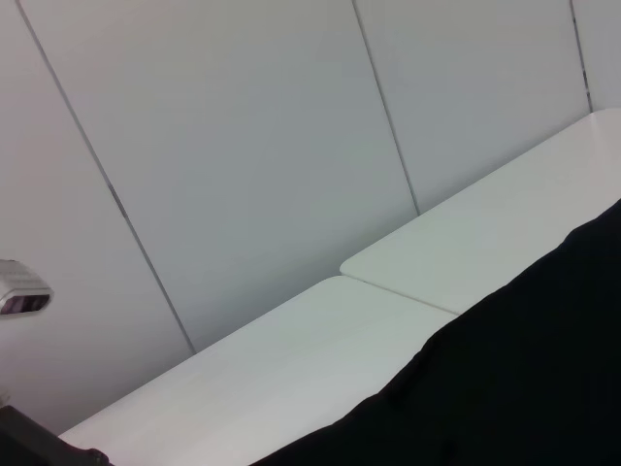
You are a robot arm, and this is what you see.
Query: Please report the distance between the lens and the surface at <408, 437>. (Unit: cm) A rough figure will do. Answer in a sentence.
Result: The surface at <408, 437> lies at roughly 45 cm from the camera.
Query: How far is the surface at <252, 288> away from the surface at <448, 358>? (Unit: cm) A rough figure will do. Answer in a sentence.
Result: In the real scene, the surface at <252, 288> and the surface at <448, 358> are separated by 37 cm, point to point.
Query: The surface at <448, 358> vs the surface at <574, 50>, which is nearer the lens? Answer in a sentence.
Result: In the depth comparison of the surface at <448, 358> and the surface at <574, 50>, the closer one is the surface at <448, 358>.
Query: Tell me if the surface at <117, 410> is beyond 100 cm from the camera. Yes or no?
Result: no
